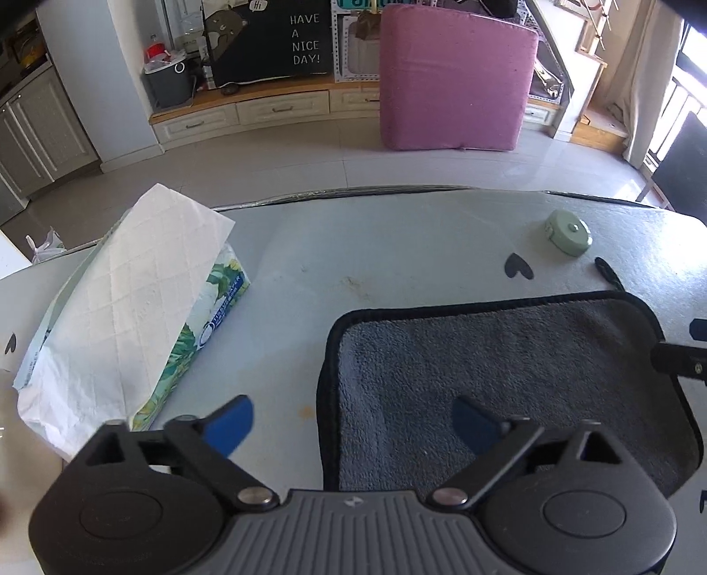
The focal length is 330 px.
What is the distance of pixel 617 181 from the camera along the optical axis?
1520mm

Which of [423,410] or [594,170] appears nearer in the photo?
[423,410]

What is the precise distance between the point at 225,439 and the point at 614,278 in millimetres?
338

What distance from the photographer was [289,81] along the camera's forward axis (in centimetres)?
134.8

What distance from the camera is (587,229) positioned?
256mm

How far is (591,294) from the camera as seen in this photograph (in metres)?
0.228

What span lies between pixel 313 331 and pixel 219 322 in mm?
65

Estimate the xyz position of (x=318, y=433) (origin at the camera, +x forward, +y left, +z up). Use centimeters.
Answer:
(19.1, 2.1, -6.7)

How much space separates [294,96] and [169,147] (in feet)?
2.546

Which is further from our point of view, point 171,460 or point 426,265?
point 426,265

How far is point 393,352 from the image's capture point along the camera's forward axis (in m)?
0.204

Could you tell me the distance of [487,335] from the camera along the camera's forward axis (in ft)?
0.696

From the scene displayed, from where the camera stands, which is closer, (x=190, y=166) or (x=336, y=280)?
(x=336, y=280)

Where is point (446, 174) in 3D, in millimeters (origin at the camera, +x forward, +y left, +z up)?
(1381, -435, 687)

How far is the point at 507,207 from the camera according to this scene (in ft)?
0.908

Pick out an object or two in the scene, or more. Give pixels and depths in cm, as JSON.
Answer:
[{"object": "grey towel", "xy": [508, 376], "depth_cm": 19.8}, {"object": "tissue pack", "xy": [133, 319], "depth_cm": 15.3}]

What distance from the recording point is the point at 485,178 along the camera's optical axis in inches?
54.58

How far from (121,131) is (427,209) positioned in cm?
196.0
